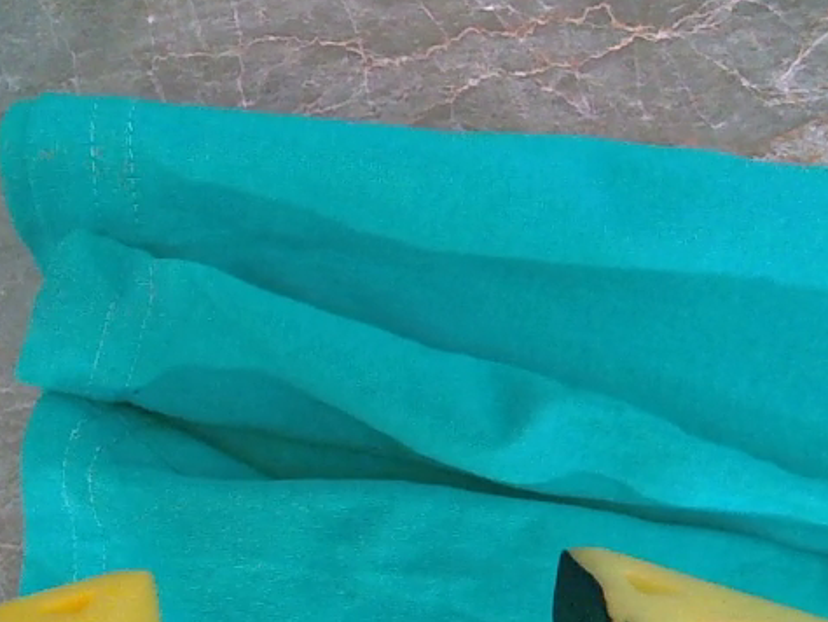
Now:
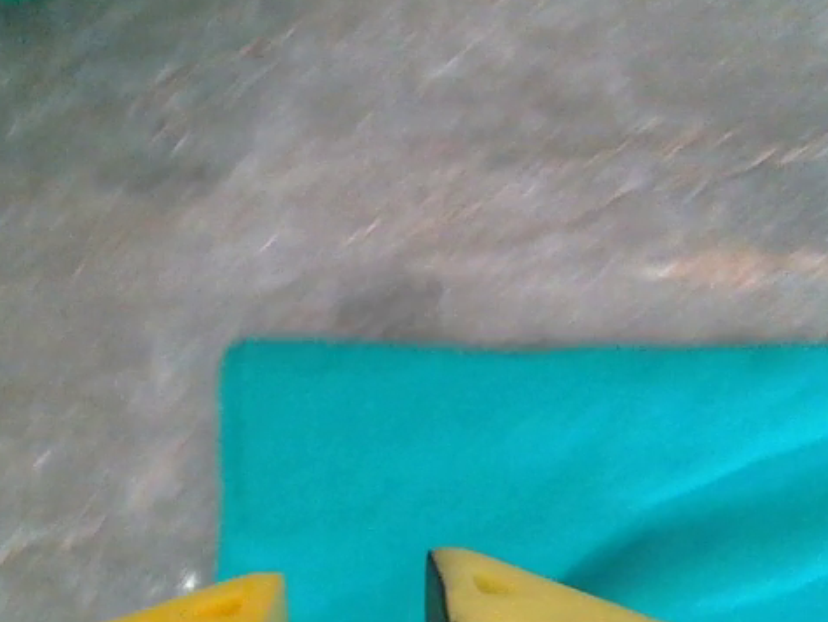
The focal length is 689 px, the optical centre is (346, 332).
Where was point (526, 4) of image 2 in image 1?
out of view
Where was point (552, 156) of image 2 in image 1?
[383, 44]
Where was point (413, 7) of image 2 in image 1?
out of view
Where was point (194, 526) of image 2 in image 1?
out of view
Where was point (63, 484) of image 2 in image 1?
out of view
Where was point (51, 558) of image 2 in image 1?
out of view
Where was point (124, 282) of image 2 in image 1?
out of view
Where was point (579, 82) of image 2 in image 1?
out of view
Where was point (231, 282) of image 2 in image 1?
out of view
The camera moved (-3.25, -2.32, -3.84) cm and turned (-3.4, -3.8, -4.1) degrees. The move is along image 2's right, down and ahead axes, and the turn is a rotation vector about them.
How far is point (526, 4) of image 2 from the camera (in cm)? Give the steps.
In image 1: out of view, so can't triangulate
Depth by eye: about 18.1 cm
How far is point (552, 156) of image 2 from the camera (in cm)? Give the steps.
In image 1: (383, 44)
Lens distortion: small
With the camera's turn undone = (383, 44) rotated by (3.4, 3.8, 4.1) degrees = (453, -2)
Shift in y = -2 - 156 = -158 px
Pixels from centre = -2 - 332 = -334 px
Depth = (focal length * move down - pixels from centre * move ahead) / shift = (689 * (-2.32) - (-334) * (-3.84)) / (-158) = (-1598.48 - 1282.56) / (-158) = -2881.04 / (-158) = 18.2 cm
